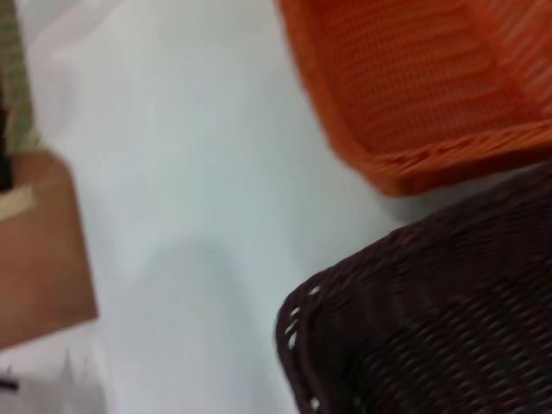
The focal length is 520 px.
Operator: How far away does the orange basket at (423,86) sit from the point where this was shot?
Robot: Approximately 17.1 inches.
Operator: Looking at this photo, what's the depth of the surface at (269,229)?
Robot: Approximately 16.1 inches.
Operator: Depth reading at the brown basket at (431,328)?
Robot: Approximately 13.9 inches.
